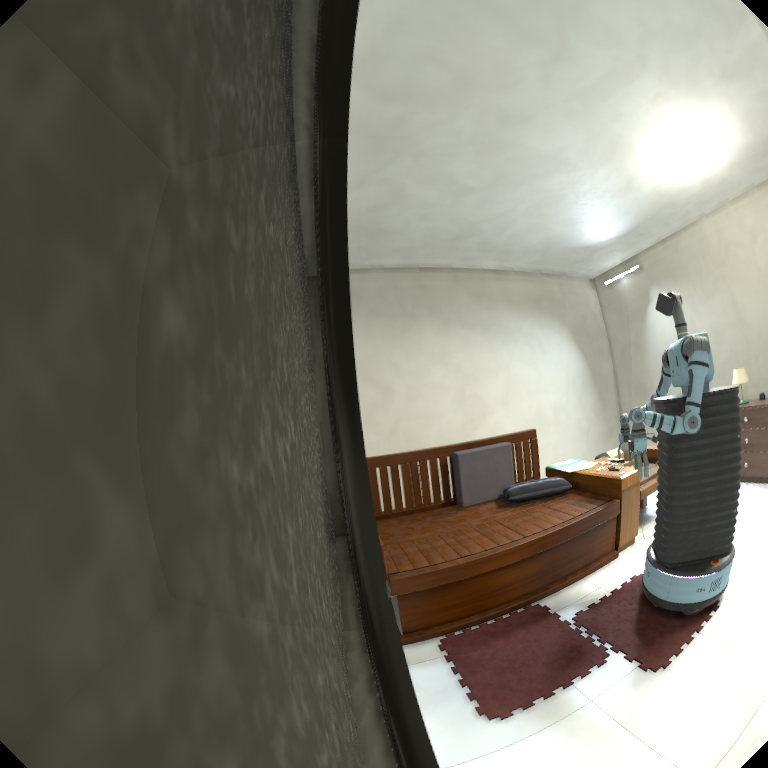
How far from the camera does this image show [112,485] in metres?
0.09

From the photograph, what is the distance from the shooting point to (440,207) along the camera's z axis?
83.10 inches

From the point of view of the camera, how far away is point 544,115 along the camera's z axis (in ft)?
3.74

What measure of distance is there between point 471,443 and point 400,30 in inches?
98.01

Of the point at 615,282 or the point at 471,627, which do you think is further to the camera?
the point at 615,282

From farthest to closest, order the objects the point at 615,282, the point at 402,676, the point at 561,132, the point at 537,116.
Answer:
1. the point at 615,282
2. the point at 561,132
3. the point at 537,116
4. the point at 402,676

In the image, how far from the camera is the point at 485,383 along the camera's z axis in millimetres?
3109

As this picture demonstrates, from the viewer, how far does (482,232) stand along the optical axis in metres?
2.50

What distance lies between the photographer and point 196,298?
0.691 feet

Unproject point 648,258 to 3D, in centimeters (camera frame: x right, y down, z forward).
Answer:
(314.3, -149.1, 261.1)

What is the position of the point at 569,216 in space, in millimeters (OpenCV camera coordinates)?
(1636, -1477, 2178)

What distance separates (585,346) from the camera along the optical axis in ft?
11.26

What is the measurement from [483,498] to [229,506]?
214.1 centimetres

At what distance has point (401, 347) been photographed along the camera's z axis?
3000 millimetres

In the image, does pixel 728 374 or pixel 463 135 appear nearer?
pixel 463 135

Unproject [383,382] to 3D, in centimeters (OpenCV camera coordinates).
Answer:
(-0.5, -1.4, 292.9)

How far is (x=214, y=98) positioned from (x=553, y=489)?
231.2cm

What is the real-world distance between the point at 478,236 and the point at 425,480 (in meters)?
2.14

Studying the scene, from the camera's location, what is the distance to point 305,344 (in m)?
1.83

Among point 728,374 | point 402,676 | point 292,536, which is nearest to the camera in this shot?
point 402,676

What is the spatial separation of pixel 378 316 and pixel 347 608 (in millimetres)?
2467

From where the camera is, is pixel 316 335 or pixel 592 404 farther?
pixel 592 404

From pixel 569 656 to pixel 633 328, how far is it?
12.354 feet
